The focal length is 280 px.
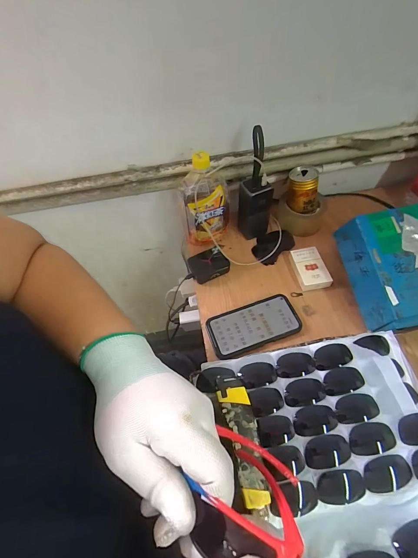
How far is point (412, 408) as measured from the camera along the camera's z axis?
0.356 meters

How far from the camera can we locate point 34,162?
0.489 m

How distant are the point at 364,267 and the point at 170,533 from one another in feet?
1.452

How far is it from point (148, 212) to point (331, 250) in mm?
420

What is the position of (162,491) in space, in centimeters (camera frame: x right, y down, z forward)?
(-2.8, 13.0, 17.1)

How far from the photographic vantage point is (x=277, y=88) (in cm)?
46.1

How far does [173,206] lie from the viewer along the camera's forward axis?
2.077 ft

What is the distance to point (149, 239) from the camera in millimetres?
750

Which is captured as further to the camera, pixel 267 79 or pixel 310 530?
pixel 267 79

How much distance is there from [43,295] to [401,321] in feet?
1.584

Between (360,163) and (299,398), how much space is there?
0.543m

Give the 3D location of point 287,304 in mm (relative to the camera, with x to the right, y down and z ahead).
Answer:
(151, 49, 536)

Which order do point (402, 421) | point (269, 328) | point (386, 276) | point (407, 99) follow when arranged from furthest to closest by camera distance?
point (407, 99) → point (269, 328) → point (386, 276) → point (402, 421)

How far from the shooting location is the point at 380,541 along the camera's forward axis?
296mm

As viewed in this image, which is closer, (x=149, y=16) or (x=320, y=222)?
(x=149, y=16)

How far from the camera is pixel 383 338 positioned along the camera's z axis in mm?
413

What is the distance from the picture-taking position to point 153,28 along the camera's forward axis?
374mm

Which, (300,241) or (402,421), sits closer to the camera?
(402,421)

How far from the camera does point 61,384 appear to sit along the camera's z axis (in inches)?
11.91

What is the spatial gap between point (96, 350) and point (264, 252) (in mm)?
458

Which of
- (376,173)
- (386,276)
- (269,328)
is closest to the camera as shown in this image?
(386,276)

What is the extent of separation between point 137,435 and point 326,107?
625 mm

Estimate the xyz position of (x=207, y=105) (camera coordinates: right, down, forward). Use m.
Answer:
(-0.003, -0.297, 0.480)
